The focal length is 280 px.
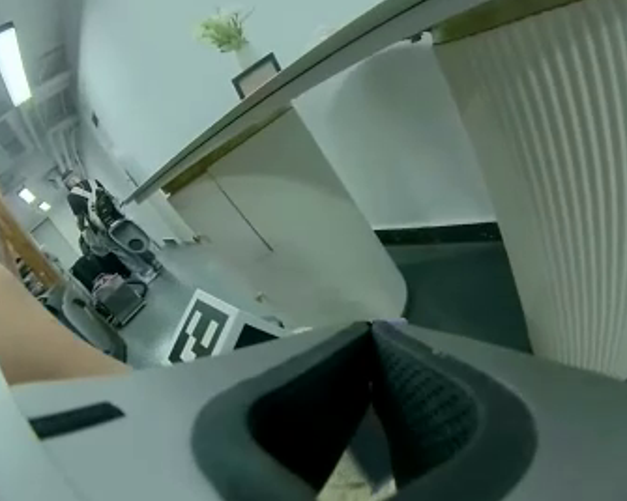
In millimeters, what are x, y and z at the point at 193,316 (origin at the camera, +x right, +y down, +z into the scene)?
(-89, 50, 213)

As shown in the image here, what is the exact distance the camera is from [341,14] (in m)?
0.57

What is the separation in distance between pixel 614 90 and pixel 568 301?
0.966 feet

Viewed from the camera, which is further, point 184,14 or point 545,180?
point 184,14

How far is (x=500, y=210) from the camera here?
12.60 inches

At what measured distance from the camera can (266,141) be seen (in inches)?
21.84

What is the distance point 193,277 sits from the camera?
245.6 cm

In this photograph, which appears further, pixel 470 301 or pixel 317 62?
pixel 470 301

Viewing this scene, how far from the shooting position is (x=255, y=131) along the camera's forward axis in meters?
0.54

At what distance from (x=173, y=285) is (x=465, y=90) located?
2.83 m

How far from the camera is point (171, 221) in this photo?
125.44 inches

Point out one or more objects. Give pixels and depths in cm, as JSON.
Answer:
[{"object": "fluted white column", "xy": [599, 180], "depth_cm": 16.4}]

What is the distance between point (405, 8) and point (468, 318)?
821 mm

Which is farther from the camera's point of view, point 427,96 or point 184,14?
point 184,14

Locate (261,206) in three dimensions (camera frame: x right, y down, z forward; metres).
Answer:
(-0.111, -0.090, 0.597)

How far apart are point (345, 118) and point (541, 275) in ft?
2.45

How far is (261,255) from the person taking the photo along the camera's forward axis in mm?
658

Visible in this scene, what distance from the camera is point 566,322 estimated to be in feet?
1.07
